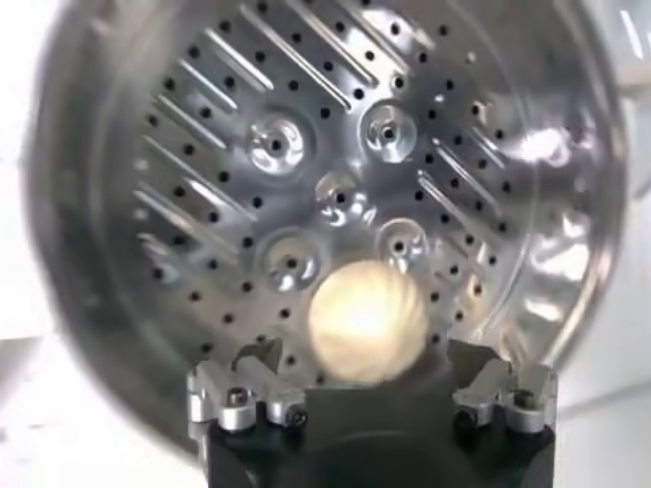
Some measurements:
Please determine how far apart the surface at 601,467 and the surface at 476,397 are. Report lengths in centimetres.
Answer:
That's roughly 38.9 centimetres.
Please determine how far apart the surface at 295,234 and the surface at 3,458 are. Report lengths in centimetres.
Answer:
That's roughly 35.4 centimetres.
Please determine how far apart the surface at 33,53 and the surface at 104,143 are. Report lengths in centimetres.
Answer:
That's roughly 20.4 centimetres.
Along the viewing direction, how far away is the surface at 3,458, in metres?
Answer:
Somewhere near 0.396 metres.
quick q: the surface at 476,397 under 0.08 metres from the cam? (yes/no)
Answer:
no
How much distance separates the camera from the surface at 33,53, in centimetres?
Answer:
35.6 centimetres.
